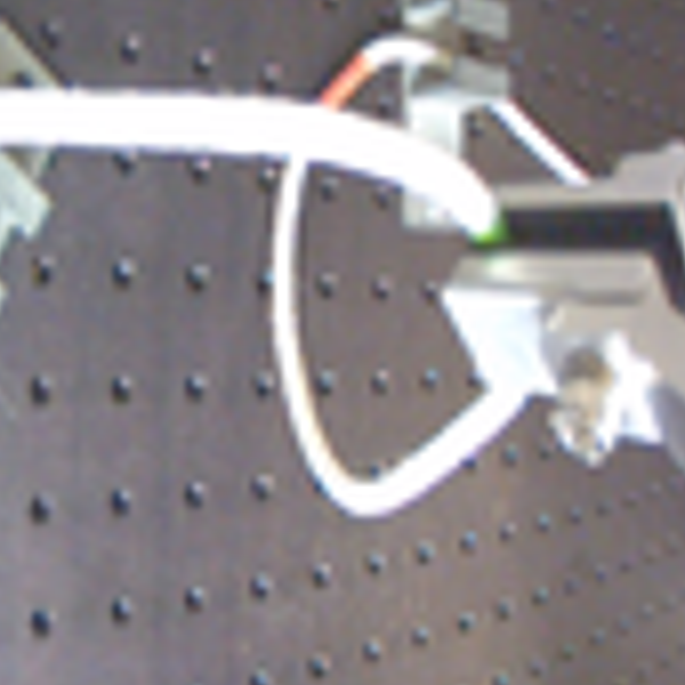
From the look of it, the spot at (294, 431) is 28.3 centimeters from the camera.
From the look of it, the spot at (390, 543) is 31.1 centimeters from the camera.
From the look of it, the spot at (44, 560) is 22.7 centimeters from the camera.
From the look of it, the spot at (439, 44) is 31.7 centimeters from the camera.
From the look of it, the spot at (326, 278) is 29.3 centimeters from the camera.
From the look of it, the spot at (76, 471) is 23.3 centimeters from the camera.
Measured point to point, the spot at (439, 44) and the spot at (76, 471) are 17.9 centimeters apart.
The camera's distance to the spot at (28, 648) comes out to 22.4 centimeters.
